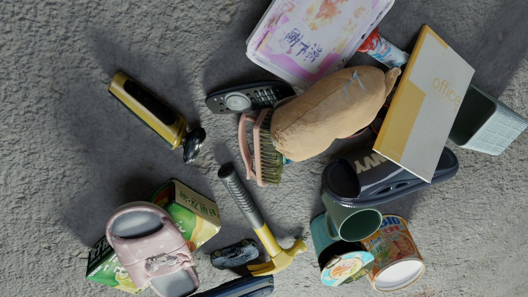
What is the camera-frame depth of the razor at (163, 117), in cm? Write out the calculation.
Opposite edges: (114, 75), (199, 150)
Real span across the line of sight ≈ 16.4 cm
Span in the image = √((199 − 114)² + (150 − 75)²) = 113 px
Focal length ≈ 380 px
Depth = focal length × real span / span in the image = 380 × 16.4 / 113 = 55.2 cm
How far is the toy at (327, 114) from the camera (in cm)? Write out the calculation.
Opposite edges: (271, 139), (400, 70)
Real span across the line of sight ≈ 20.2 cm
Span in the image = √((400 − 271)² + (139 − 70)²) = 146 px
Depth = focal length × real span / span in the image = 380 × 20.2 / 146 = 52.6 cm
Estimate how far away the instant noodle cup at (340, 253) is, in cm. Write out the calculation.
Opposite edges: (311, 221), (365, 274)
Real span across the line of sight ≈ 15.5 cm
Span in the image = √((365 − 311)² + (274 − 221)²) = 76 px
Depth = focal length × real span / span in the image = 380 × 15.5 / 76 = 77.5 cm
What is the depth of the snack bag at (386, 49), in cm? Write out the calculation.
Opposite edges: (369, 34), (405, 63)
Real span across the line of sight ≈ 7.0 cm
Span in the image = √((405 − 369)² + (63 − 34)²) = 46 px
Depth = focal length × real span / span in the image = 380 × 7.0 / 46 = 57.8 cm
